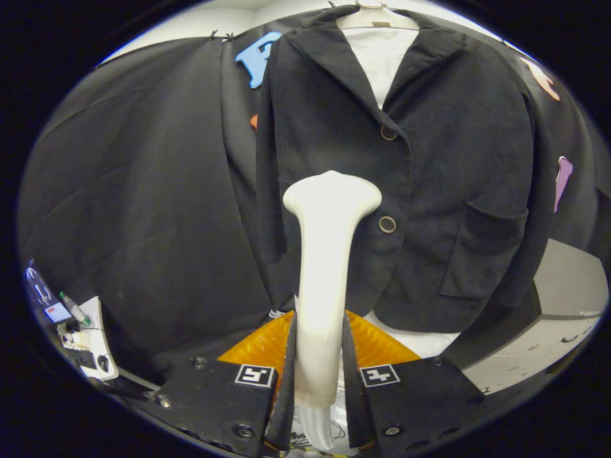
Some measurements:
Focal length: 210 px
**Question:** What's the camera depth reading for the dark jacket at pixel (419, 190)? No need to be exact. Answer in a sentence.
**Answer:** I'd say 19cm.

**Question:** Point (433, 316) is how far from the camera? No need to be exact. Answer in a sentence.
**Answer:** It's 22cm away.

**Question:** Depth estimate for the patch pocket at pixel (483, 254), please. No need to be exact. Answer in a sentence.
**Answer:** The patch pocket at pixel (483, 254) sits about 17cm away.

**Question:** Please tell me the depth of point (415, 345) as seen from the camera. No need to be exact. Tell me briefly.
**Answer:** Approximately 26cm.

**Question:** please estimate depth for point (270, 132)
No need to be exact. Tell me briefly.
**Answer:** Somewhere near 24cm.

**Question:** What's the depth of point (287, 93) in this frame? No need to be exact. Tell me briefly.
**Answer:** Depth: 20cm.

